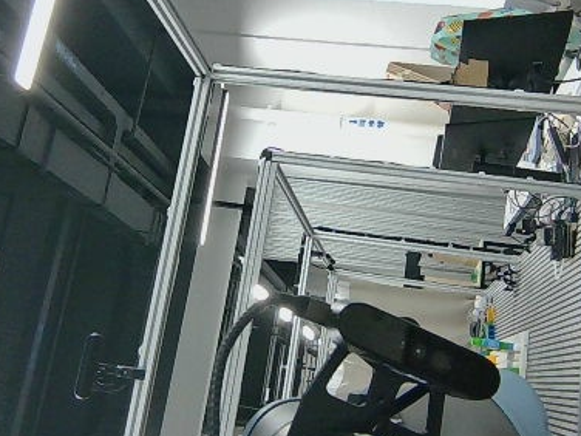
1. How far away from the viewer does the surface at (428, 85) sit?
147 cm
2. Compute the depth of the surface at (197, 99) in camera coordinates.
152 cm
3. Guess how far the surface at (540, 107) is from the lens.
142 cm
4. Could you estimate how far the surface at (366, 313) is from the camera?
36 cm
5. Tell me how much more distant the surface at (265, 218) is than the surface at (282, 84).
52 cm
